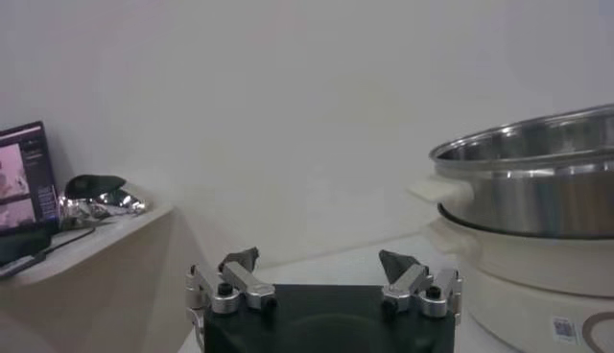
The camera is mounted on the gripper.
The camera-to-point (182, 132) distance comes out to 72.8 centimeters.
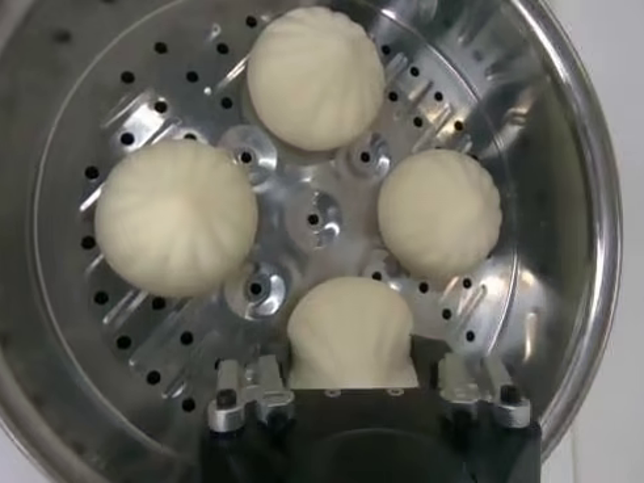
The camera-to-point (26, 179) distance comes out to 20.3 centimeters.
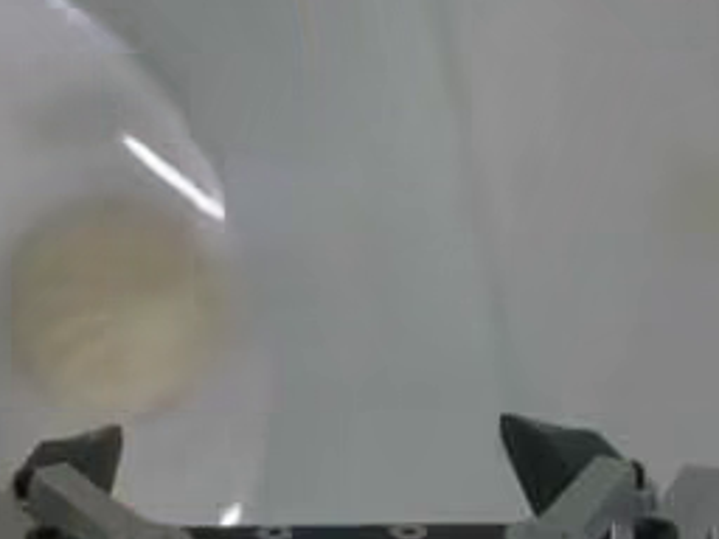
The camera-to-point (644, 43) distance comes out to 48.8 centimeters.
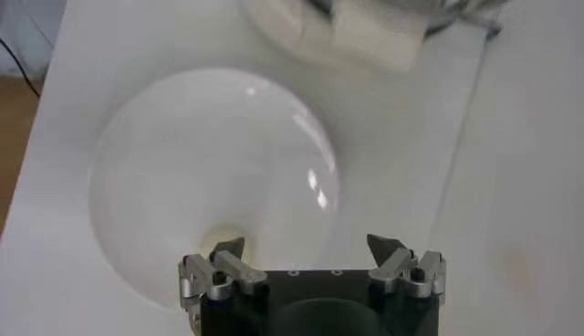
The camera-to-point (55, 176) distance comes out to 34.5 centimeters.
